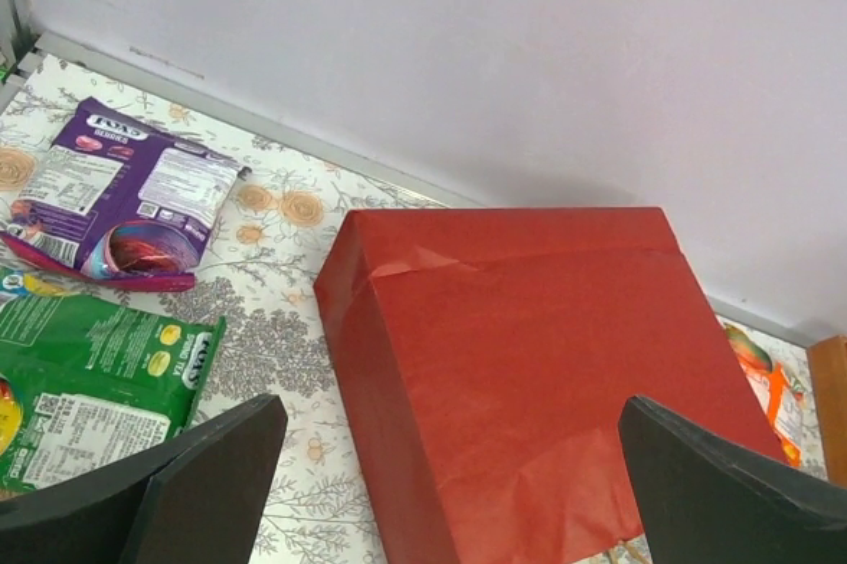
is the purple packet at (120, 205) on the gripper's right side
Nope
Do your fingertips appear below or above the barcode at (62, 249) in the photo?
Below
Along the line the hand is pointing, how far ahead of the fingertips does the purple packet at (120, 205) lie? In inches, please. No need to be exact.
Roughly 10 inches
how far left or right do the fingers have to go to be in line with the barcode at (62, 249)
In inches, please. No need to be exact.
11 inches left
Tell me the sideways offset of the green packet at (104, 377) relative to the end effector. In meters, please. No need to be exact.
0.22 meters left
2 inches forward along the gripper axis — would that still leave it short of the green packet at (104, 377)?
Yep
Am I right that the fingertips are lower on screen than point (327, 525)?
Nope
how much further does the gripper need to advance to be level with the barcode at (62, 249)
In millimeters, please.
Roughly 208 millimeters
